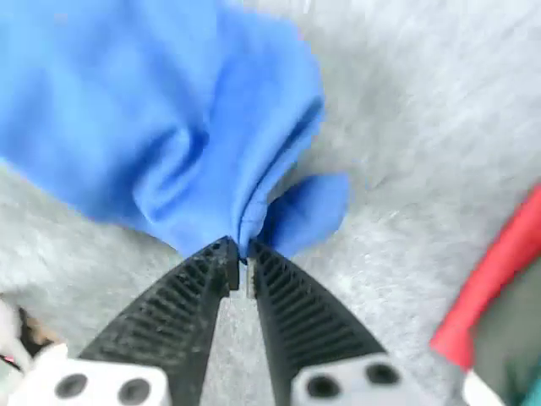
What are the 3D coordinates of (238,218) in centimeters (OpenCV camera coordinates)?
(-1.1, 0.8, 15.2)

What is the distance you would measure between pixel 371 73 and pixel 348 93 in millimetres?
17

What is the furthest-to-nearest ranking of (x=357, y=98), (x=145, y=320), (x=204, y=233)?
(x=357, y=98), (x=204, y=233), (x=145, y=320)

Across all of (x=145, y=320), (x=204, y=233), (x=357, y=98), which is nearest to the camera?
(x=145, y=320)

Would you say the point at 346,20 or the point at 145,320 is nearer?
the point at 145,320

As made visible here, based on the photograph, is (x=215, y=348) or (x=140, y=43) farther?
(x=215, y=348)

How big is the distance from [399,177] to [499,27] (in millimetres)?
99

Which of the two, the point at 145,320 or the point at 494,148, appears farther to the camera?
the point at 494,148

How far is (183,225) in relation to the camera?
197 millimetres

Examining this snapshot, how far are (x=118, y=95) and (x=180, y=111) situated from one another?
0.034m

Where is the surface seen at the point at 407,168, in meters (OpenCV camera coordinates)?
(0.087, -0.018, 0.236)

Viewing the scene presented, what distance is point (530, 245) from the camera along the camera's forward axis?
0.228 metres

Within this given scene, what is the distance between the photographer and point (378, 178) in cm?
23.8

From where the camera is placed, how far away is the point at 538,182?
23.3 cm

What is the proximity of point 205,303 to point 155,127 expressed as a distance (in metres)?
0.134

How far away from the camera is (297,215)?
206 millimetres

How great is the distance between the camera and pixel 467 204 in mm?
238

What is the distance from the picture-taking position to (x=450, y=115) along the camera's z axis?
0.228m

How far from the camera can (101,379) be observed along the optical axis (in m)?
0.073

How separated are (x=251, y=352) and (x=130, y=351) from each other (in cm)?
19.9

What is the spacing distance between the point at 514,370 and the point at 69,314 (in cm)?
27.7

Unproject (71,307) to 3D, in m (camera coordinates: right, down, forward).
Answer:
(-0.135, 0.076, 0.268)

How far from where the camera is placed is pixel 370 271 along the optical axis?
0.823 ft
